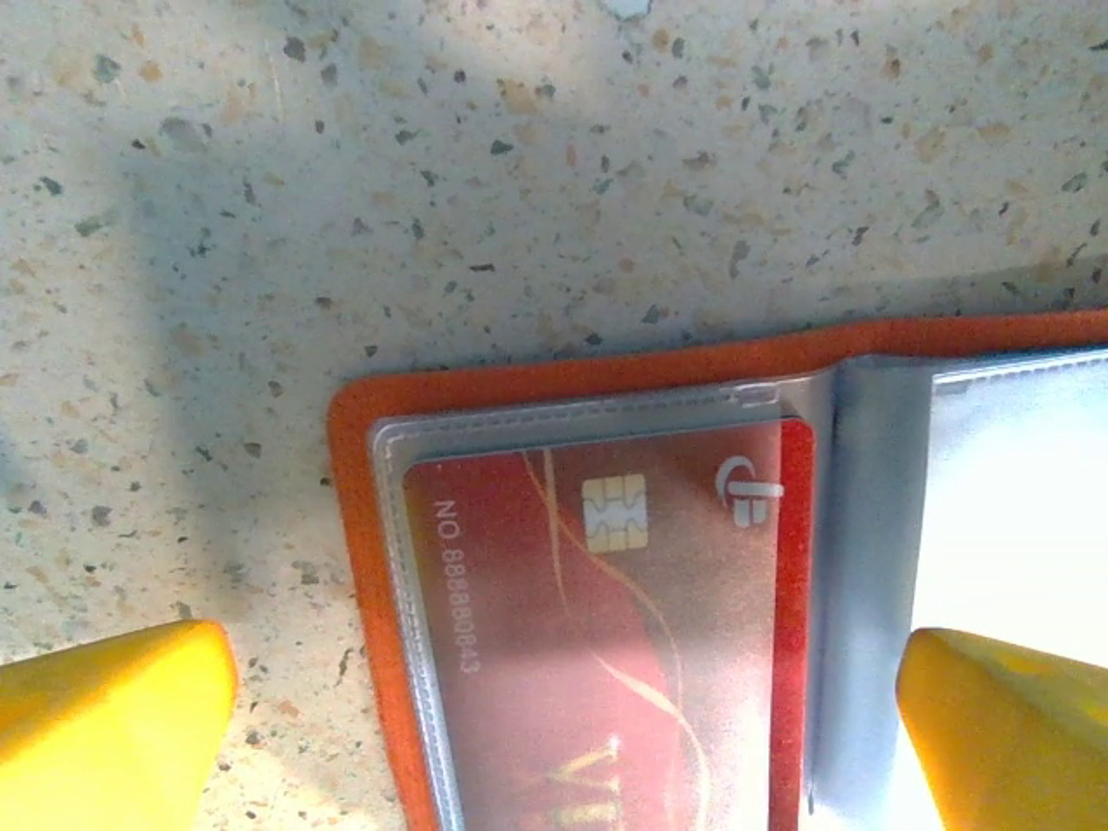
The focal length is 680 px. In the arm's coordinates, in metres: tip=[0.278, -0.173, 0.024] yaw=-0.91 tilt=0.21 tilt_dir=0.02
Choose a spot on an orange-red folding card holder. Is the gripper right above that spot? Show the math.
Orange-red folding card holder: pixel (355, 520)
Going straight down, the gripper lands at: (557, 632)
Error right in the picture ≈ -0.028 m
Error up in the picture ≈ 0.018 m
Picture right, in the arm's axes = (cos(yaw), sin(yaw)) = (cos(-0.91), sin(-0.91)) = (0.614, -0.790)
Picture up, in the arm's axes = (-sin(yaw), cos(yaw)) = (0.790, 0.614)
Move = error right × picture right + error up × picture up = -0.028 × (0.614, -0.790) + 0.018 × (0.790, 0.614) = (-0.003, 0.033) m
New position = tip + move = (0.278, -0.173) + (-0.003, 0.033) = (0.275, -0.140) m
Length of the move = √((-0.003)² + 0.033²) = 0.033 m
Lined up (within 0.02 m)? 0.033 ≥ 0.02, so no
